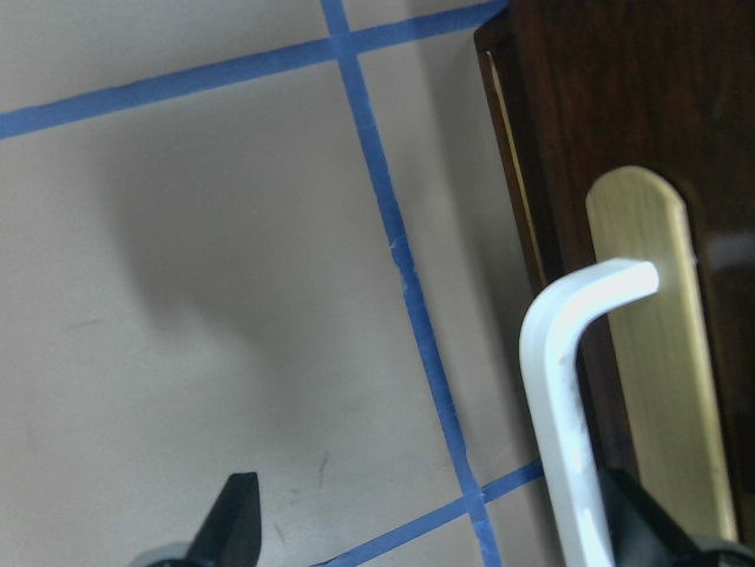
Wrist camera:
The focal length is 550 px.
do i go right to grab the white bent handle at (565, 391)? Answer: yes
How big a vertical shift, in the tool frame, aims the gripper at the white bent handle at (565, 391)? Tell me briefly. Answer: Offset is 0.029 metres up.
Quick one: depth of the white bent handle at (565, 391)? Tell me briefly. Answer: Its depth is about 0.152 metres.
